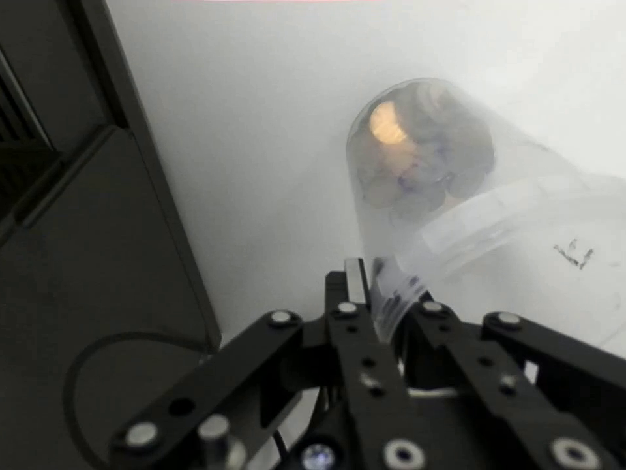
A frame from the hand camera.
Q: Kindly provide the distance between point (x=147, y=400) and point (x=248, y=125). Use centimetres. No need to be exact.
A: 17 centimetres
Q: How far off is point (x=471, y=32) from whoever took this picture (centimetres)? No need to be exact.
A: 22 centimetres
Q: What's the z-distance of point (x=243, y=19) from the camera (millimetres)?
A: 222 millimetres
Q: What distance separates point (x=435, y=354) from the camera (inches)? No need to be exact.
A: 4 inches
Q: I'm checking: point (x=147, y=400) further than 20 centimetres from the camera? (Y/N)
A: Y
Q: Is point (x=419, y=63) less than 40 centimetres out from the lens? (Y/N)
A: Y
